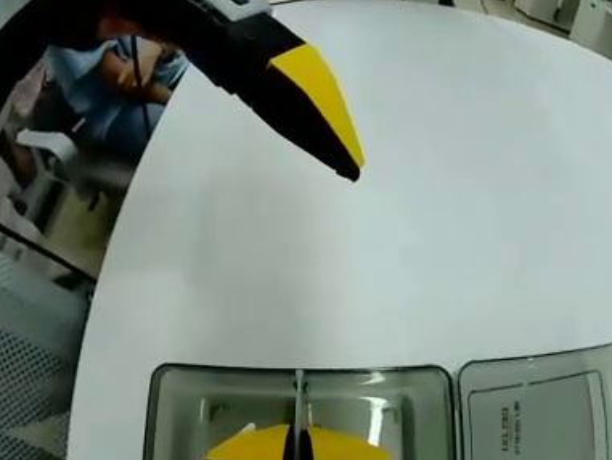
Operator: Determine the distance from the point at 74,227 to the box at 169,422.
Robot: Measured in 3D, the distance from the point at 74,227 to the box at 169,422 is 135.3 cm.
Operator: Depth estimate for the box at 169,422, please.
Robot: The camera is separated from the box at 169,422 by 11.3 cm.
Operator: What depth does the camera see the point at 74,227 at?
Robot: Looking through the camera, the point at 74,227 is about 114.1 cm away.
